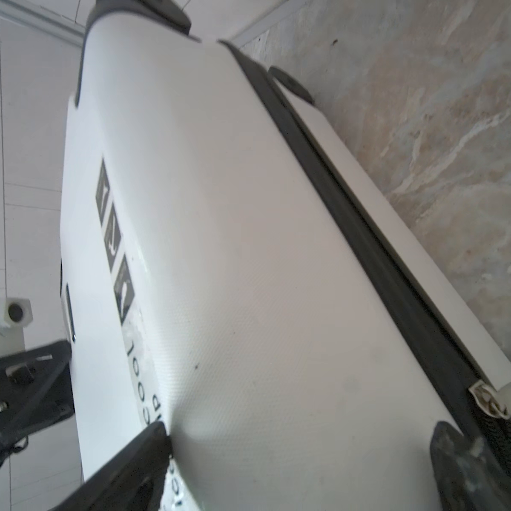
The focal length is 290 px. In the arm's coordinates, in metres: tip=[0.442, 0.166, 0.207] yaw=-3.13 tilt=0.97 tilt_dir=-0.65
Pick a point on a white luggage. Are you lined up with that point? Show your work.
White luggage: pixel (269, 322)
Spot straight below the gripper: (289, 438)
Offset right in the picture ≈ -0.005 m
Offset up in the picture ≈ 0.036 m
Picture right, in the arm's axes = (cos(yaw), sin(yaw)) = (cos(-3.13), sin(-3.13)) = (-1.000, -0.012)
Picture up, in the arm's axes = (-sin(yaw), cos(yaw)) = (0.012, -1.000)
Move = offset right * picture right + offset up * picture up = -0.005 * (-1.000, -0.012) + 0.036 * (0.012, -1.000) = (0.005, -0.036) m
Goal = tip + move = (0.442, 0.166) + (0.005, -0.036) = (0.447, 0.130) m
Length of the move = sqrt(0.005^2 + (-0.036)^2) = 0.036 m
Lined up (within 0.02 m)? 0.036 >= 0.02, so no
